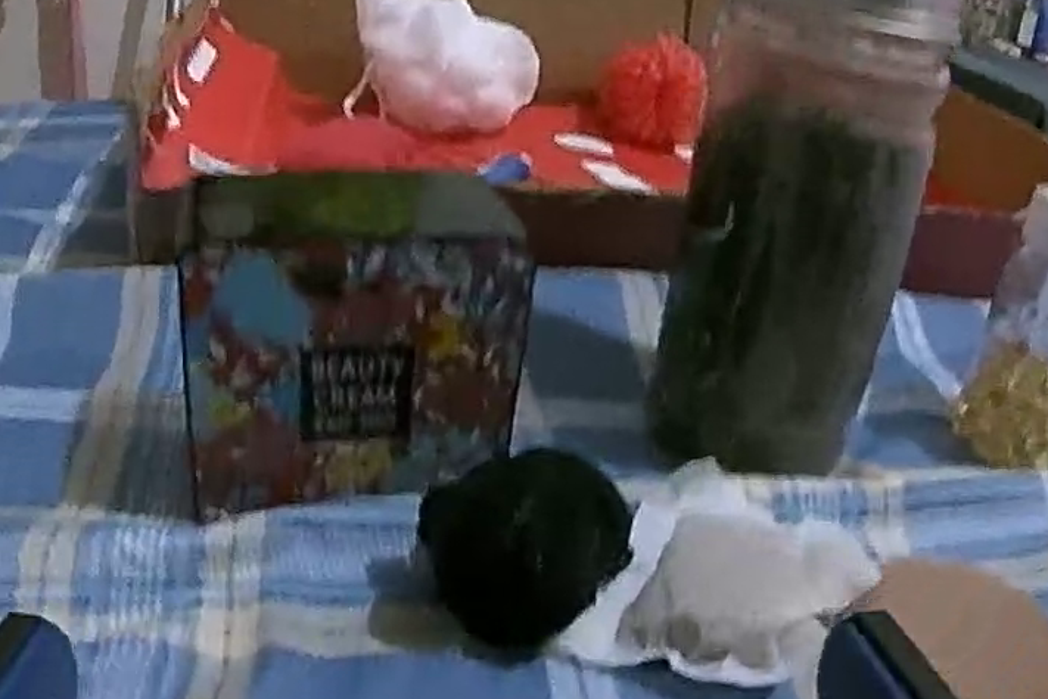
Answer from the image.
Vertical direction in the photo, the colourful carton at (354,341) to the white pouf: up.
Measured along the camera's axes, the move that sends the red pompom at (653,90) to where the colourful carton at (354,341) is comes to 12.7 cm left, 13.9 cm down and 28.1 cm back.
To place the white cloth pouch at the black pompom at (525,564), the robot would have to move it horizontally to the left in the image.
the white pouf is the destination; in depth from the camera, the colourful carton at (354,341) goes farther
The vertical direction in the picture that takes the white cloth pouch to the colourful carton at (354,341) is up.
Carrying the white pouf to the red pompom at (653,90) means a horizontal move to the right in the frame.
